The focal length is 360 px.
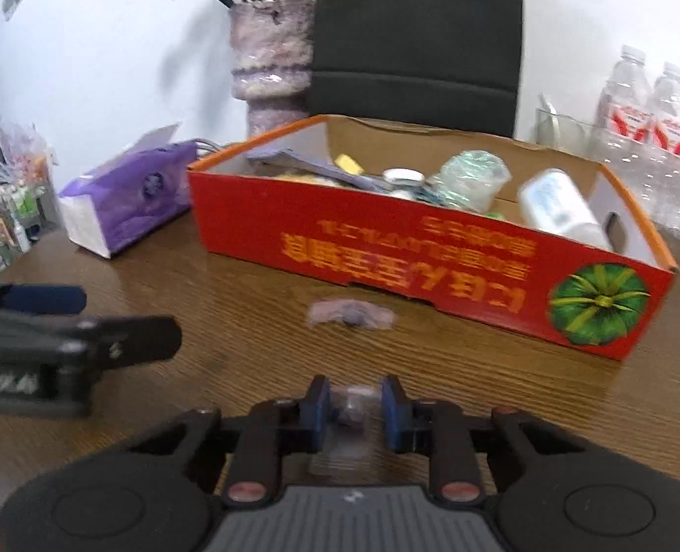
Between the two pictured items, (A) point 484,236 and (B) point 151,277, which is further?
(B) point 151,277

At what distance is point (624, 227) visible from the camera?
0.219m

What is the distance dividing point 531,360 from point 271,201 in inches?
7.26

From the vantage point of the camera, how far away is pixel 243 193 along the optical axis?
23.3cm

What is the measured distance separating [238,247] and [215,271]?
0.082ft

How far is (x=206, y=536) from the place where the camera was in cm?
4.1

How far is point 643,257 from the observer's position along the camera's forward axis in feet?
0.569

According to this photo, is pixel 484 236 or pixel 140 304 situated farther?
pixel 140 304

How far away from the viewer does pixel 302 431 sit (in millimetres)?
87

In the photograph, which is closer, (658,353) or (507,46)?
(658,353)

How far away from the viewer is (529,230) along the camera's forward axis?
0.532ft

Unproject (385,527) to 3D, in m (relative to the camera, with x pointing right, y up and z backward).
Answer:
(0.007, -0.038, -0.045)

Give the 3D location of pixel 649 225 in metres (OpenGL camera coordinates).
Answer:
(0.203, 0.038, -0.174)

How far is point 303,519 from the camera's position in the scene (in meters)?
0.047

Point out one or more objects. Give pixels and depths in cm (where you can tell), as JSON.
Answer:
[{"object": "table", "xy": [500, 396], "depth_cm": 16.4}, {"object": "seemingly wrapped candy", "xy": [352, 408]}]

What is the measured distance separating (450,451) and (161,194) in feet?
1.131

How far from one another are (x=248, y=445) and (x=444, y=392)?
124 millimetres

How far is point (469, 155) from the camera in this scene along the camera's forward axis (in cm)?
32.2
